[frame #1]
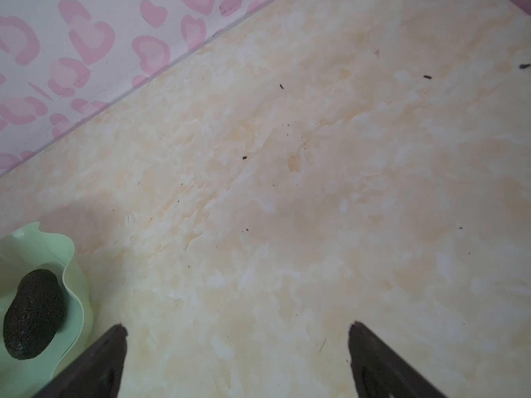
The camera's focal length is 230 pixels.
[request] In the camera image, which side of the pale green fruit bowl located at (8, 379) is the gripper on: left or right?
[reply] Right.
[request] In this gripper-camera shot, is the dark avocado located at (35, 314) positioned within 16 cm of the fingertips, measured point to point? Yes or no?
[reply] No.
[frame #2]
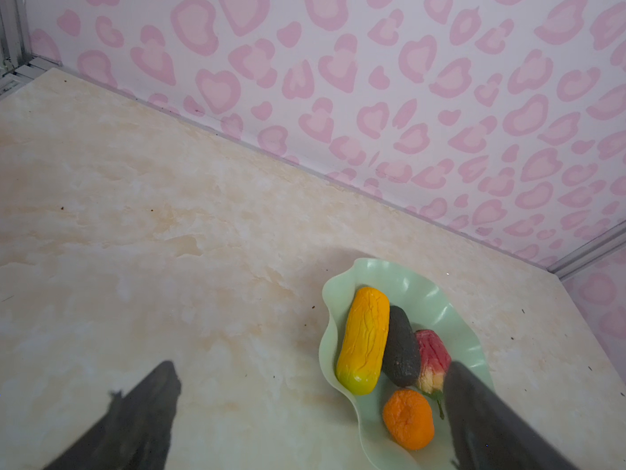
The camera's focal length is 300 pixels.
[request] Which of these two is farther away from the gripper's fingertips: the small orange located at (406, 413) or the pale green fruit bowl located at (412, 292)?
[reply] The pale green fruit bowl.
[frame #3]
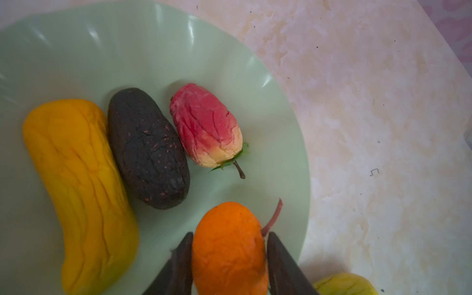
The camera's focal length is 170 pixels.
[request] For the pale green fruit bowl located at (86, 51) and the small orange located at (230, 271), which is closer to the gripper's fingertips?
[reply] The small orange.
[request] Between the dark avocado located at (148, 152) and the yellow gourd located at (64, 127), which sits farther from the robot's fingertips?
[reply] The yellow gourd.
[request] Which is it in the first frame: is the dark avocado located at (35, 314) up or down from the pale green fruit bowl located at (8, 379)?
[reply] Up.
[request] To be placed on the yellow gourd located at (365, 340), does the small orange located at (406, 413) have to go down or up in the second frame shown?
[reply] Up.
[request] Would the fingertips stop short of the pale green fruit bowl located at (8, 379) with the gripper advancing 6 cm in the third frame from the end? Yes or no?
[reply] Yes.
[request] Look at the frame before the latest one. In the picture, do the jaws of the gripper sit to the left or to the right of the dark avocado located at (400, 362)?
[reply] Left.
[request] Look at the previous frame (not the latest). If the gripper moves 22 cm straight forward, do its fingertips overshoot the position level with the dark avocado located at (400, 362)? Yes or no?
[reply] Yes.
